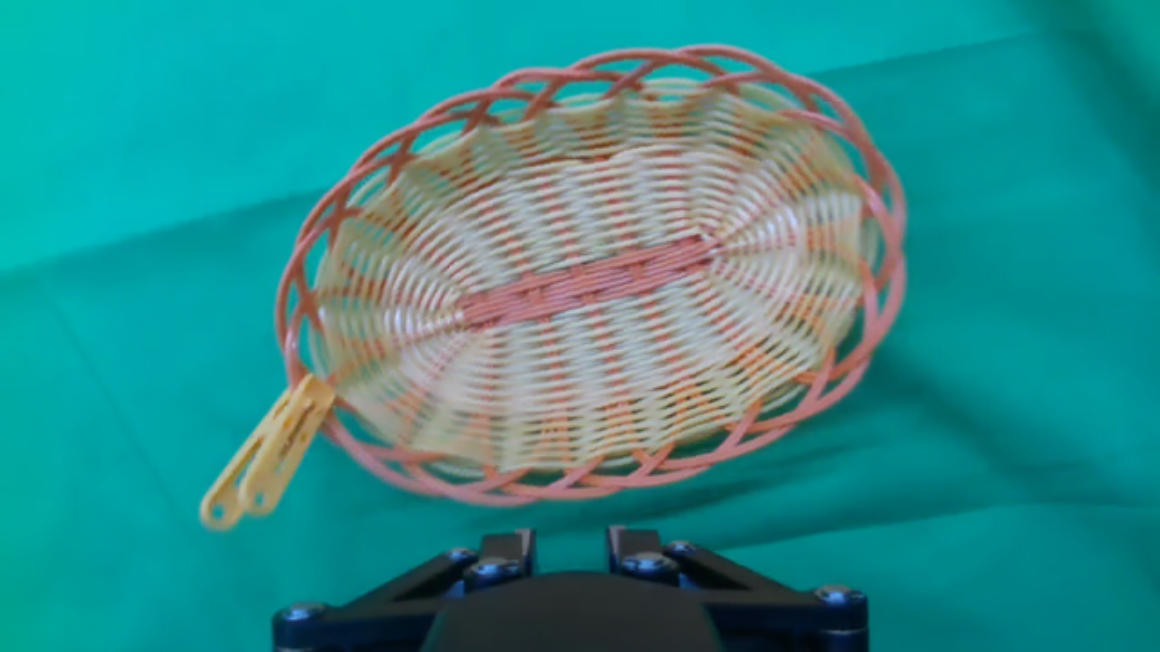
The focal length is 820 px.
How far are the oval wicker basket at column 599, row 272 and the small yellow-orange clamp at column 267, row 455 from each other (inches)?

5.2 inches.

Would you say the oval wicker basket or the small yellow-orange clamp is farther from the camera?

The oval wicker basket.

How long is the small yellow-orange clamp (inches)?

2.2 inches.

